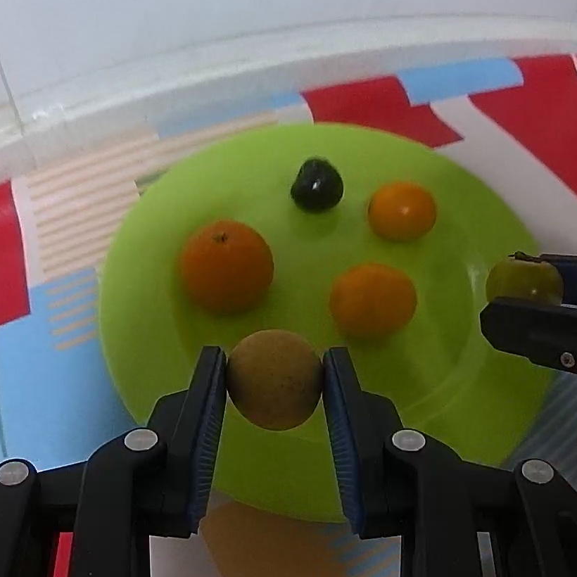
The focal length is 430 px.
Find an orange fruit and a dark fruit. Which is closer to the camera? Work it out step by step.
Orange fruit: at (226, 262), depth ~ 17.6 cm
Dark fruit: at (319, 186), depth ~ 22.0 cm
Comparison: 17.6 < 22.0
Closer to the camera: orange fruit
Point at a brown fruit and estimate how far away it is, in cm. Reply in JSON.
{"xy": [272, 367], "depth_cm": 10.9}
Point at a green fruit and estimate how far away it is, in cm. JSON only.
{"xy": [518, 278], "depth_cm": 13.0}
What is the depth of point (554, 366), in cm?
10.1
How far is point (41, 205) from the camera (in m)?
0.233
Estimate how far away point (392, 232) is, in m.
0.211
